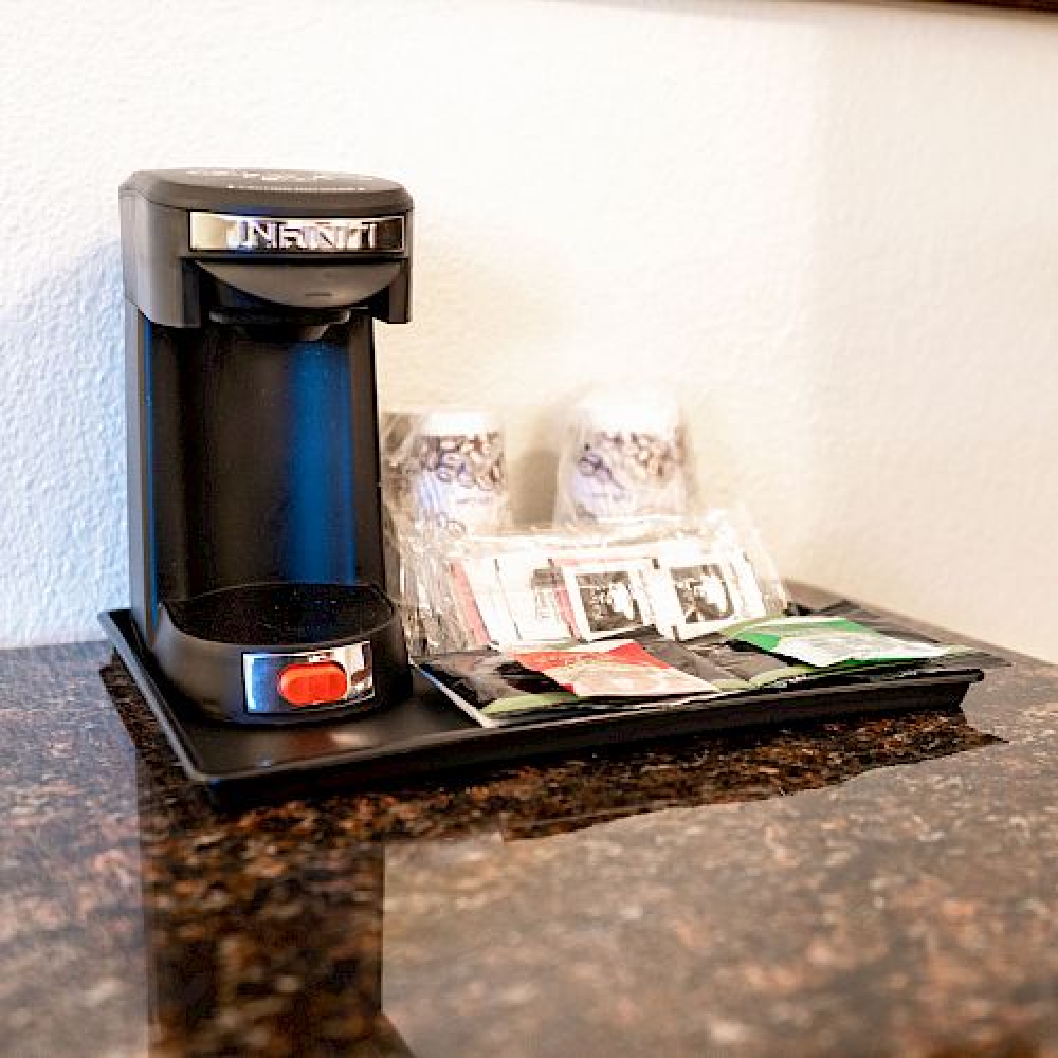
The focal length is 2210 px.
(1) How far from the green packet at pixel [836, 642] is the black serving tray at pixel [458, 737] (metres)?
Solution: 0.197
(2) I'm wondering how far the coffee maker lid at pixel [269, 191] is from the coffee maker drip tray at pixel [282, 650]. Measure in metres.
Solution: 0.188
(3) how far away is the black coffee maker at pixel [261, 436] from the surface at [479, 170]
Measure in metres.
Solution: 0.208
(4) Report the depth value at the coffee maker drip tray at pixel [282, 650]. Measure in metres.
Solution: 0.891
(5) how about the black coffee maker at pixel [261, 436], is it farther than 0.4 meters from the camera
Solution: Yes
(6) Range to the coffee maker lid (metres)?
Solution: 0.905
